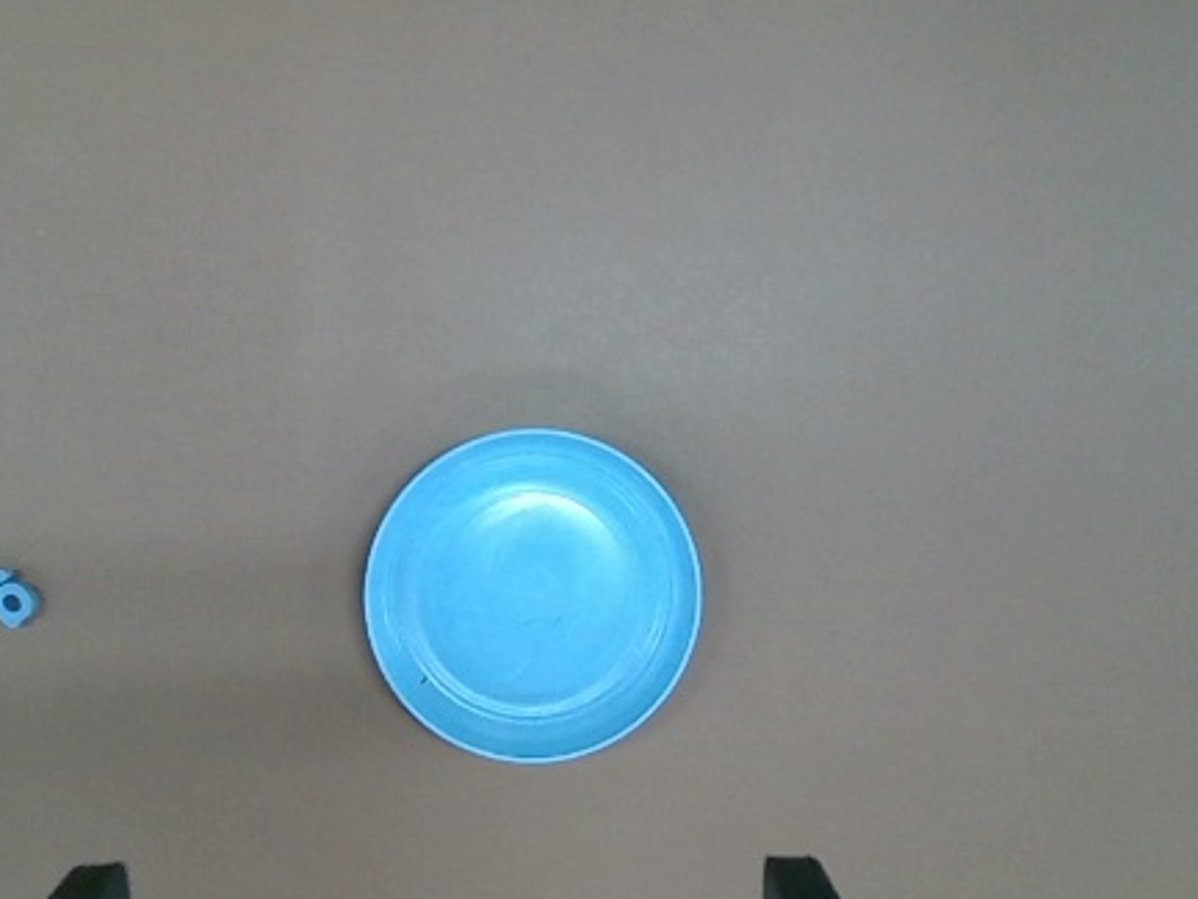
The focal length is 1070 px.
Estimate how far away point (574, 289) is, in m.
0.64
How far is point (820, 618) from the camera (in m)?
0.66
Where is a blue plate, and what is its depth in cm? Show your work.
Location: (532, 579)
Opposite edges: (366, 596), (701, 596)
Size in pixels = 701 − 366 = 335 px
Physical size ≈ 19.8 cm
Distance = focal length × physical size / size in pixels = 1070 × 19.8 / 335 = 63.2 cm
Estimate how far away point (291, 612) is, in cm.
64.6
